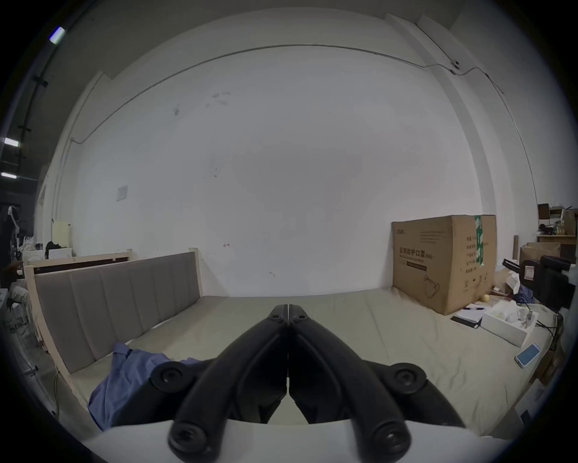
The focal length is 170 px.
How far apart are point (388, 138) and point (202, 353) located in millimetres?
1861

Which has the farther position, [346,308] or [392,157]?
[392,157]

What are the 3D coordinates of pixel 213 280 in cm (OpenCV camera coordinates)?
(-58.4, 37.2, 121.0)

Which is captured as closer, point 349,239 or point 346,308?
point 346,308

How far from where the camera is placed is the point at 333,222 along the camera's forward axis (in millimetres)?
1182

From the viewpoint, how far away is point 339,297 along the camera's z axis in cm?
107.8

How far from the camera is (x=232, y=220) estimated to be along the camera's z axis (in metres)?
1.211

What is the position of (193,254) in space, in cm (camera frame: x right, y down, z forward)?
(-72.5, 16.5, 116.1)

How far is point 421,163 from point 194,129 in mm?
2075

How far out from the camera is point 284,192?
1.197 metres

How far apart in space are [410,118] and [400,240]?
124.0 cm

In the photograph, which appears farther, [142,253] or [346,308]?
[142,253]

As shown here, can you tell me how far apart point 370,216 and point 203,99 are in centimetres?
192.7

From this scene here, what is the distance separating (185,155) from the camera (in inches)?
48.73

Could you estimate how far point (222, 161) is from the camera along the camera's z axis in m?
1.221

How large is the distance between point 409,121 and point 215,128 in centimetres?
182.4

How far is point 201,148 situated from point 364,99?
1.540m

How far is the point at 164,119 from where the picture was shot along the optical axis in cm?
126.1

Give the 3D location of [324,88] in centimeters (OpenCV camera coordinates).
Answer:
(32.0, -133.2, 119.7)

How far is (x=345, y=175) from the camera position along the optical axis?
3.870 feet

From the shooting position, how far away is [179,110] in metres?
1.257
